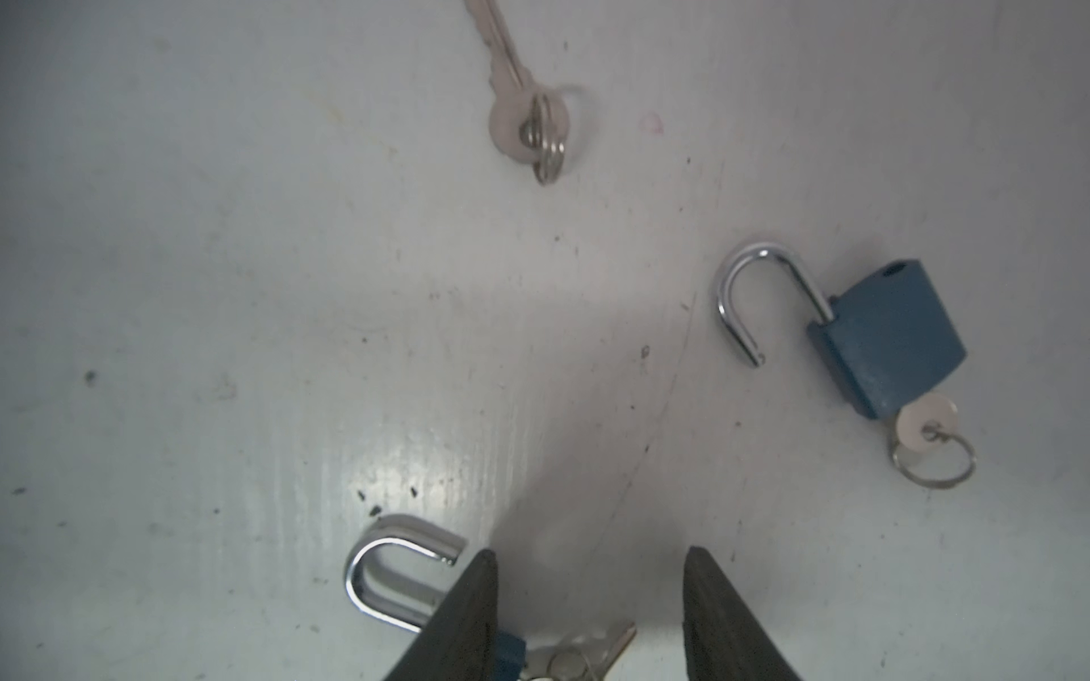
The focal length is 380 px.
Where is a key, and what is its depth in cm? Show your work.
Position in the image: (925, 427)
Opposite edges: (892, 460), (957, 432)
Span in pixels = sqrt((957 - 892)^2 + (460 - 432)^2) = 71 px
Physical span: about 1.7 cm
Distance from the camera = focal length * physical span / span in pixels = 380 * 1.7 / 71 = 9.1 cm
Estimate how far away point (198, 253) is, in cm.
8.2
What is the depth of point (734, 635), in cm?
6.9
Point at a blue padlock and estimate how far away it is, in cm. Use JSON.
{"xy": [883, 336], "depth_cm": 8.5}
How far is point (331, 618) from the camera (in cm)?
9.6
